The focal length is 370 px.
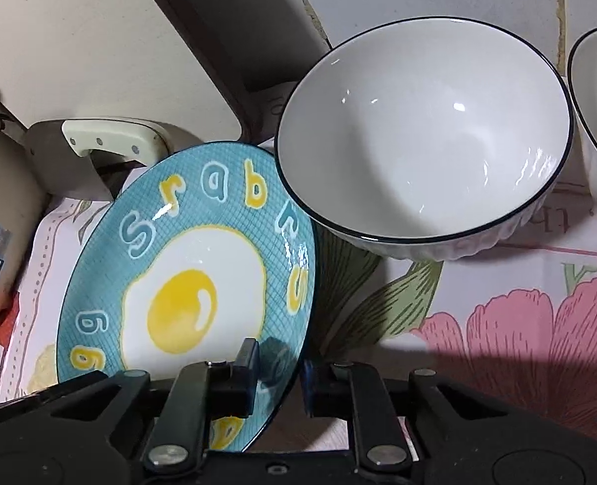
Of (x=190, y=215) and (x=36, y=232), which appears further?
(x=36, y=232)

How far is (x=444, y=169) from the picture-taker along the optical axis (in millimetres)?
172

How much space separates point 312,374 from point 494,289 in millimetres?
91

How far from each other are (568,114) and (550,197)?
0.059 metres

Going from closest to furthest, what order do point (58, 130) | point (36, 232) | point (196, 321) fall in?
point (196, 321), point (58, 130), point (36, 232)

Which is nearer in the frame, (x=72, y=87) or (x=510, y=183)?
(x=510, y=183)

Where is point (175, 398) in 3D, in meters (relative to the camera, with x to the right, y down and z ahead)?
(-0.027, 0.034, 0.073)

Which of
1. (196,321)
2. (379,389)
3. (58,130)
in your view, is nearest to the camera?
(379,389)

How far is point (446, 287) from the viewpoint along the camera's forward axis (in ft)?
0.493

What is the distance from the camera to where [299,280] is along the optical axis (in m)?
0.163

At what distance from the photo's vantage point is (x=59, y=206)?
0.351 meters

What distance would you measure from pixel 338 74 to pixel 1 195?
1.265 feet

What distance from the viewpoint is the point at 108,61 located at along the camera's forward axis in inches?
7.83

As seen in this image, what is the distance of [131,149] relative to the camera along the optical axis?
23.7cm

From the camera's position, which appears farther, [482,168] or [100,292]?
[100,292]

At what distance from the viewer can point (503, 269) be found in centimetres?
14.2

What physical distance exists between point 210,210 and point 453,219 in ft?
0.453

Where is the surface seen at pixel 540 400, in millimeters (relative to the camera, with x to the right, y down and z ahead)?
(95, 59, 112)

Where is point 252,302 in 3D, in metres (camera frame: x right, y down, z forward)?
(-0.023, 0.030, 0.184)

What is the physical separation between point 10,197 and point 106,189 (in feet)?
0.528

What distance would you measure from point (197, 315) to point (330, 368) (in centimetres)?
12.0

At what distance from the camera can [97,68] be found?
0.677 ft

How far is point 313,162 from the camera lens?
159 millimetres
